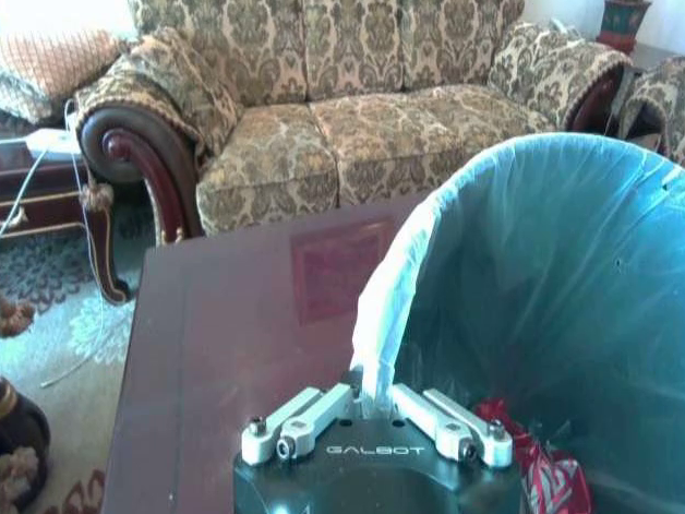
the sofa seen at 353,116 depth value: 159.0 cm
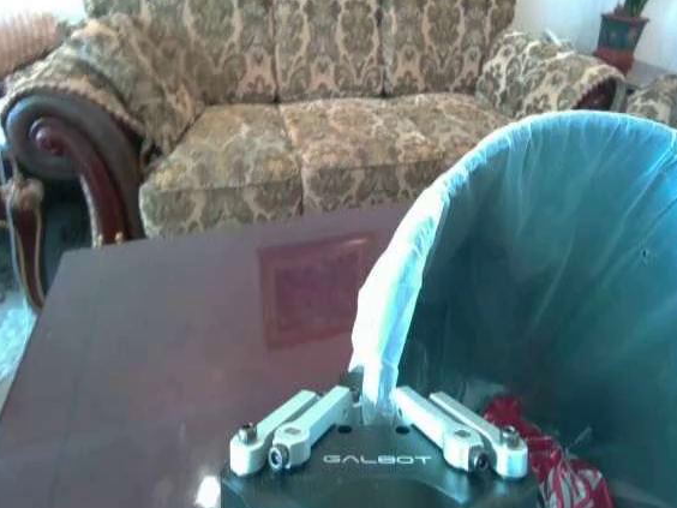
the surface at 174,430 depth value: 56.4 cm
